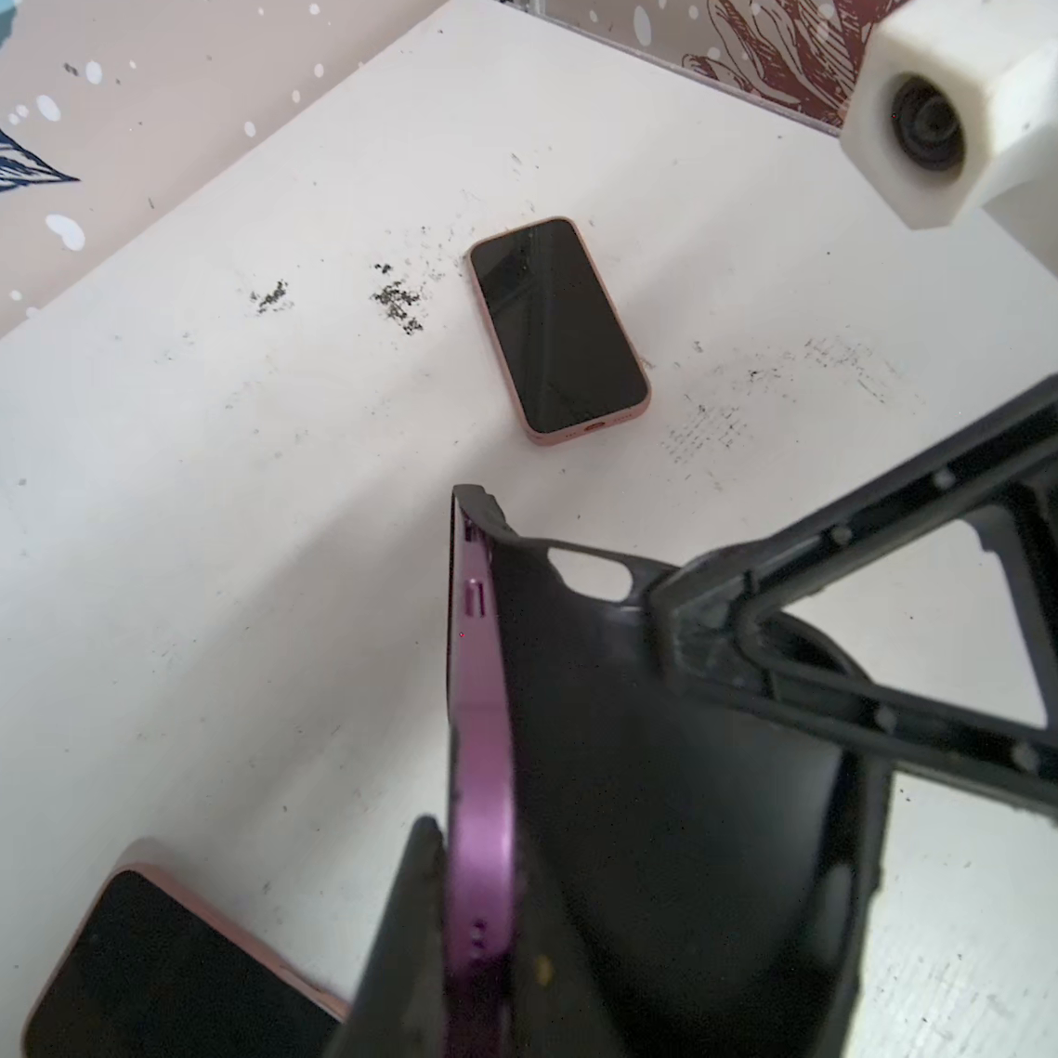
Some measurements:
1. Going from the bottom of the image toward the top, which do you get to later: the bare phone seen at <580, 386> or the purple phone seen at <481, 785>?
the bare phone
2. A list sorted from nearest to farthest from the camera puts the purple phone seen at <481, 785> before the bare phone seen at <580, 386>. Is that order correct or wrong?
correct
